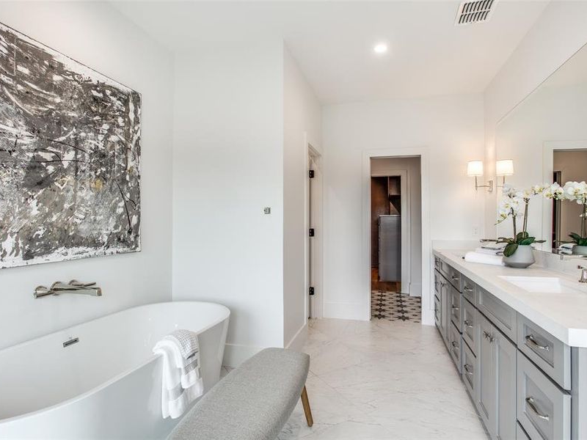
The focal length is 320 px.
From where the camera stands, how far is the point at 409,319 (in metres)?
3.89

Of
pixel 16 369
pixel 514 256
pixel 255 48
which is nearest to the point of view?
pixel 16 369

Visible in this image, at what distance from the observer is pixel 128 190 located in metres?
2.32

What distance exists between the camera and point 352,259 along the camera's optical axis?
3.93 metres

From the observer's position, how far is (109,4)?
7.12 feet

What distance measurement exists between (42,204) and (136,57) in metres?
1.34

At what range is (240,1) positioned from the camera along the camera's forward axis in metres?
2.11

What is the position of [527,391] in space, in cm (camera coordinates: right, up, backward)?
(93, -68, -123)

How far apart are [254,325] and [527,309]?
196cm

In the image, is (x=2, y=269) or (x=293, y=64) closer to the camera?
(x=2, y=269)

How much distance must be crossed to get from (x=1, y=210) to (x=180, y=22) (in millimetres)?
1737

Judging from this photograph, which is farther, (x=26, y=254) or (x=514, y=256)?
(x=514, y=256)

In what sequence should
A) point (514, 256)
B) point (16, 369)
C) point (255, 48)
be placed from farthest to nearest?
1. point (255, 48)
2. point (514, 256)
3. point (16, 369)

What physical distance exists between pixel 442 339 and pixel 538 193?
1677 millimetres

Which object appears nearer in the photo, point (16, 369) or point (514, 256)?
point (16, 369)

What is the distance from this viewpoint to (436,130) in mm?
3717

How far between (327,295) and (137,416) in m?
2.85

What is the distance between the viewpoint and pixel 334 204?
402 centimetres

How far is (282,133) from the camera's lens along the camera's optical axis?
2.57 m

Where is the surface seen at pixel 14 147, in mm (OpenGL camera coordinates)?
(-1410, 365, -1616)

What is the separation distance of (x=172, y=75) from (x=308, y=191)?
1.76 metres

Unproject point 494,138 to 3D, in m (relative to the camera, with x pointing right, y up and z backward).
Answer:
(2.08, 0.83, -3.22)

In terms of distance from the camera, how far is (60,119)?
1848 mm
